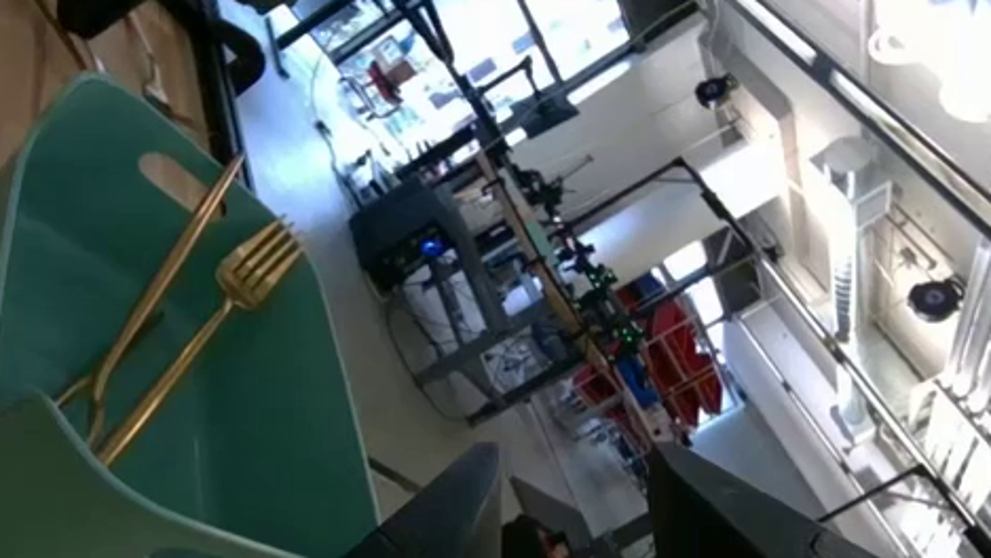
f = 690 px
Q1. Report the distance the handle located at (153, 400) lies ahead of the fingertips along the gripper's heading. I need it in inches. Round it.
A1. Estimated 6 in.

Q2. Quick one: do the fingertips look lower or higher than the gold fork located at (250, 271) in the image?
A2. In the image, the fingertips appear lower than the gold fork located at (250, 271).

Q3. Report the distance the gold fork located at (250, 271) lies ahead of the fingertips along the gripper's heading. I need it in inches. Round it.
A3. Estimated 9 in.

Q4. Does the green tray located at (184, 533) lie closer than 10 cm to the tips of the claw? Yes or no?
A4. no

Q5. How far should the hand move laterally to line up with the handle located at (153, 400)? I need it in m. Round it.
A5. Maybe 0.16 m to the left.

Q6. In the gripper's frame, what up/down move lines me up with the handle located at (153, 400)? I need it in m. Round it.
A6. It's 0.05 m down in the gripper's frame.

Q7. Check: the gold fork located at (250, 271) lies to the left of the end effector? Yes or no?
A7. yes

